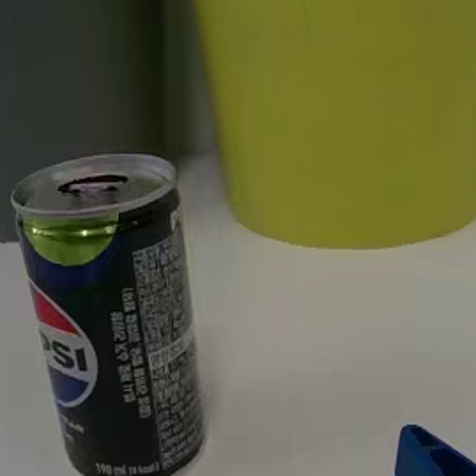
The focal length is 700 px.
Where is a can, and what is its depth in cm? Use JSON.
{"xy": [107, 269], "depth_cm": 20.2}
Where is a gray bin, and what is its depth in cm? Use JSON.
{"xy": [18, 6], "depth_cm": 37.9}
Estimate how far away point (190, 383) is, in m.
0.235
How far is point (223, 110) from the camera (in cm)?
40.6
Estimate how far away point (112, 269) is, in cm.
20.2
